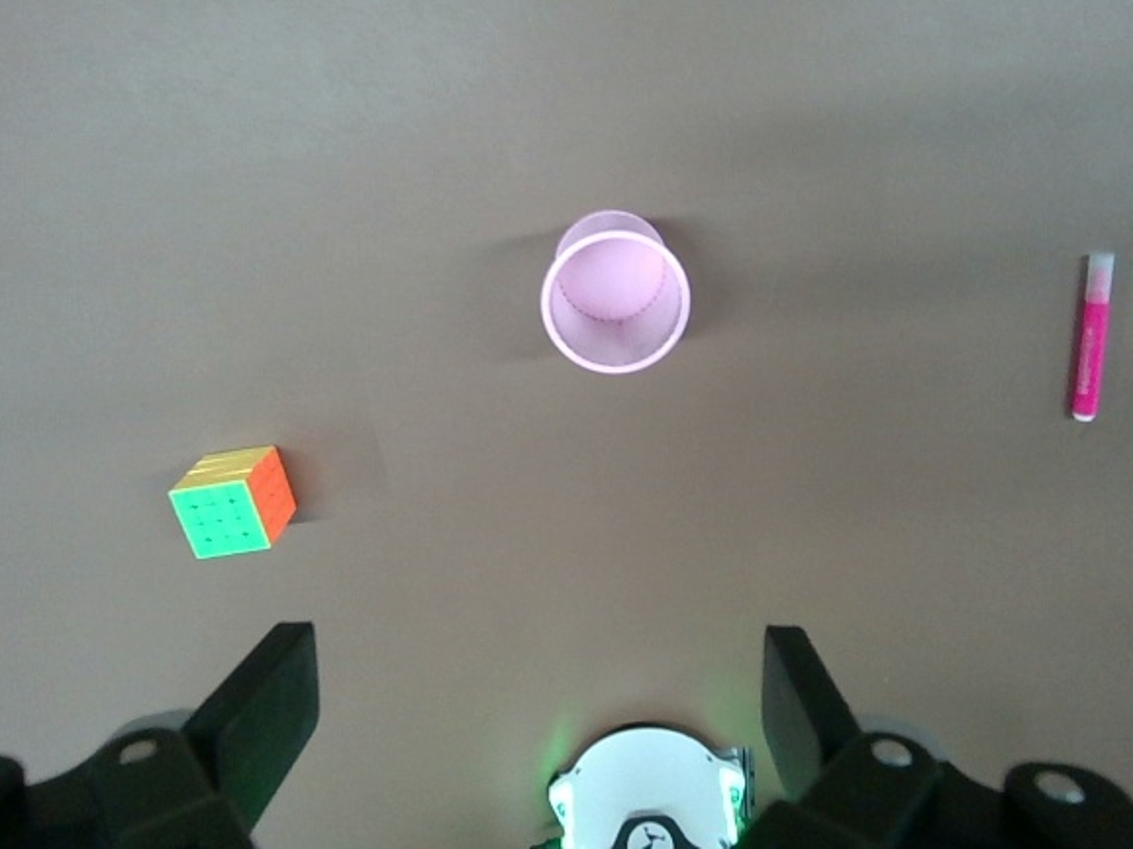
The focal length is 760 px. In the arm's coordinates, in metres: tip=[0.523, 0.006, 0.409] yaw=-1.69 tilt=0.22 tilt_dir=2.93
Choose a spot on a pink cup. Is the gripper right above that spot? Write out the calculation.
Pink cup: at (618, 293)
Going straight down, the gripper lands at: (584, 302)
Error right in the image ≈ 0.025 m
Error up in the image ≈ 0.007 m
Image right, in the arm's axes = (cos(yaw), sin(yaw)) = (cos(-1.69), sin(-1.69)) = (-0.119, -0.993)
Image up, in the arm's axes = (-sin(yaw), cos(yaw)) = (0.993, -0.119)
Move = error right · image right + error up · image up = 0.025 · (-0.119, -0.993) + 0.007 · (0.993, -0.119) = (0.004, -0.026) m
Goal = tip + move = (0.523, 0.006) + (0.004, -0.026) = (0.527, -0.020) m
Distance to move = √(0.004² + (-0.026)²) = 0.026 m
Lined up (within 0.02 m)? 0.026 ≥ 0.02, so no
